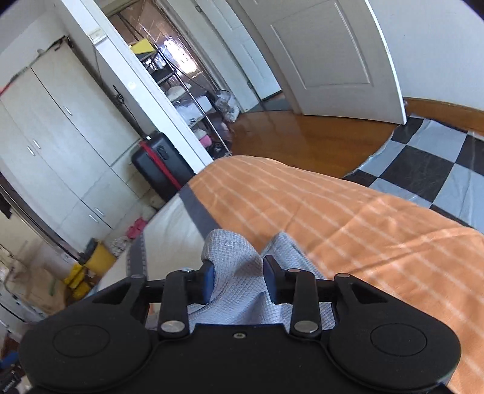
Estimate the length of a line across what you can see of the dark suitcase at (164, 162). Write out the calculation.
Real span ≈ 20.4 cm
Endpoints: (145, 179), (178, 151)
Apparent span = √((178 − 145)² + (179 − 151)²) = 43 px
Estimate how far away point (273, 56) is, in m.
1.298
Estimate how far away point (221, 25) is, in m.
1.777
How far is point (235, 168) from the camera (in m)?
0.463
